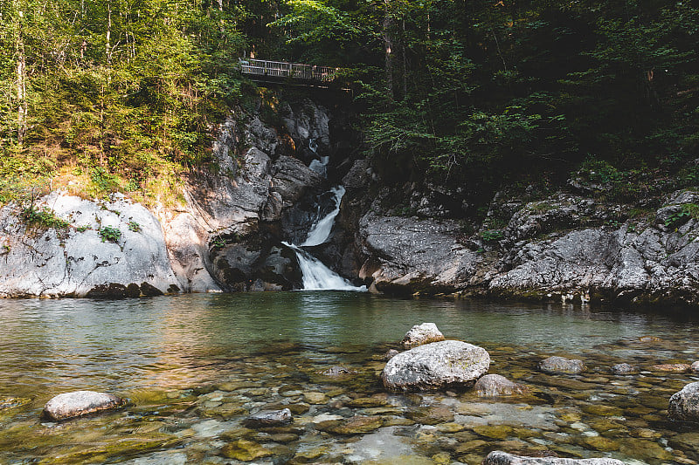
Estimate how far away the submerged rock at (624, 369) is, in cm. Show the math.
Edge pixels: (611, 369), (635, 368)
Actual span ≈ 25.7 cm
Span in the image = √((635 - 611)² + (369 - 368)²) = 24 px
Focal length ≈ 400 px
Distance from the camera = focal length · actual span / span in the image = 400 · 25.7 / 24 = 428.3 cm
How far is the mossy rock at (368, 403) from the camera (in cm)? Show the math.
Edge pixels: (349, 402), (387, 402)
Actual span ≈ 32.1 cm
Span in the image = 387 - 349 = 38 px
Distance from the camera = focal length · actual span / span in the image = 400 · 32.1 / 38 = 337.9 cm
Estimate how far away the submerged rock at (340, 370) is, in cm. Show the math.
Edge pixels: (321, 371), (357, 371)
Actual span ≈ 38.7 cm
Span in the image = 357 - 321 = 36 px
Distance from the camera = focal length · actual span / span in the image = 400 · 38.7 / 36 = 430.0 cm
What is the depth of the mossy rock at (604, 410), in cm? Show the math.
Edge pixels: (582, 407), (622, 413)
Actual span ≈ 31.4 cm
Span in the image = √((622 - 582)² + (413 - 407)²) = 40 px
Distance from the camera = focal length · actual span / span in the image = 400 · 31.4 / 40 = 314.0 cm
